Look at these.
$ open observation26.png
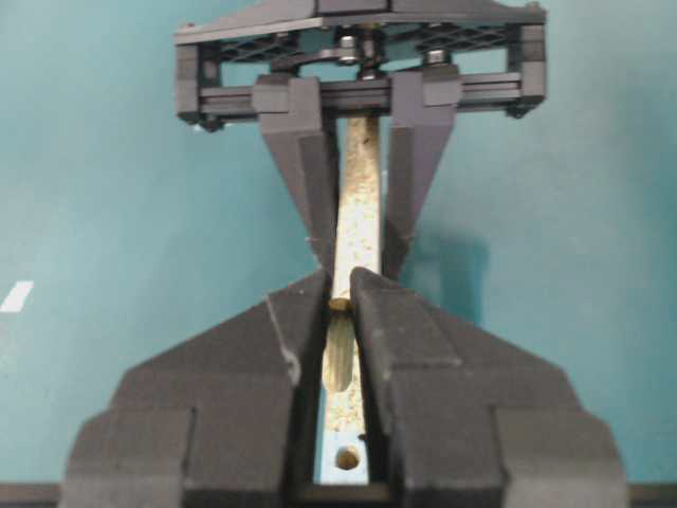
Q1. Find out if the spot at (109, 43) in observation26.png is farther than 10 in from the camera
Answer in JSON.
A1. {"value": true}

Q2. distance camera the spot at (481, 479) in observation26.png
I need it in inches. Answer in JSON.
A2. {"value_in": 3.0}

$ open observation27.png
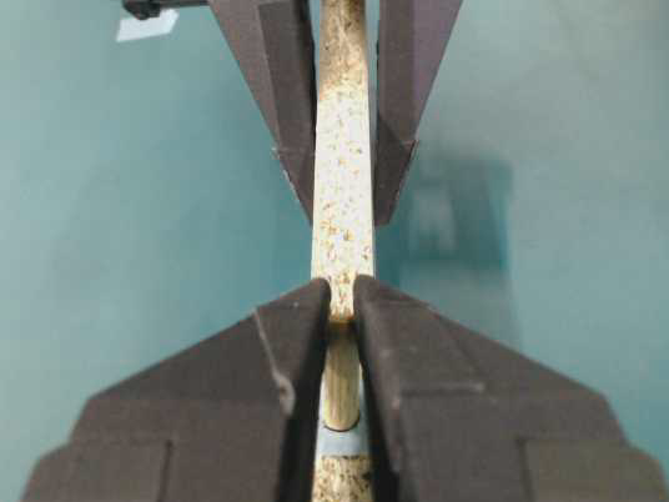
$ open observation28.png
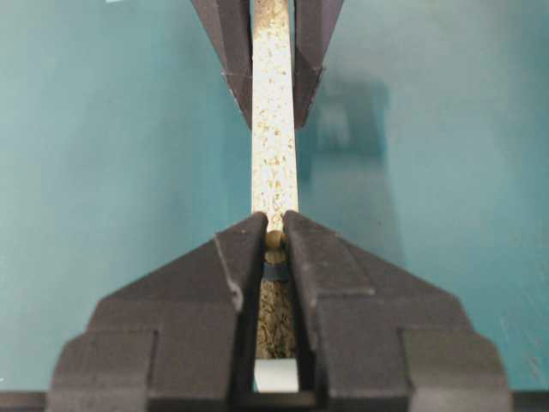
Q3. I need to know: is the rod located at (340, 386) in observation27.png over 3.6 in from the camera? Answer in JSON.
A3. {"value": true}

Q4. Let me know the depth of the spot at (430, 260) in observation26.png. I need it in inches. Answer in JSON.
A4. {"value_in": 12.7}

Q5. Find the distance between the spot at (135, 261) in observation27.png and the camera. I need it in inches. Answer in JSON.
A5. {"value_in": 11.0}

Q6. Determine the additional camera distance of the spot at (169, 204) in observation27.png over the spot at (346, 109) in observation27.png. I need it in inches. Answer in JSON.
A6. {"value_in": 2.7}

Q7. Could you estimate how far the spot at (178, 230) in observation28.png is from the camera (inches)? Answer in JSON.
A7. {"value_in": 8.2}

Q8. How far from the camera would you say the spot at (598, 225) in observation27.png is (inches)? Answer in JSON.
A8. {"value_in": 10.8}

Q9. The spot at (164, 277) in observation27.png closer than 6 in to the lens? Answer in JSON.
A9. {"value": false}

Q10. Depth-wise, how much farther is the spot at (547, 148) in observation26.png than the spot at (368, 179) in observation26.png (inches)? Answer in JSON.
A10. {"value_in": 3.3}

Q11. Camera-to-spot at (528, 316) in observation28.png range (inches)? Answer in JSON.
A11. {"value_in": 7.3}

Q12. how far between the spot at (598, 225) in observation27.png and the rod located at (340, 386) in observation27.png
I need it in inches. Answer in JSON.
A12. {"value_in": 5.9}

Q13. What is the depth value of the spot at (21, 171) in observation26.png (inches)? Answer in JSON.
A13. {"value_in": 15.7}

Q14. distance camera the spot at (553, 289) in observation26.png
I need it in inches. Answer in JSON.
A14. {"value_in": 12.0}

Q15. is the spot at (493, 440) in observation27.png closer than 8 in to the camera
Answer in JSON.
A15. {"value": true}

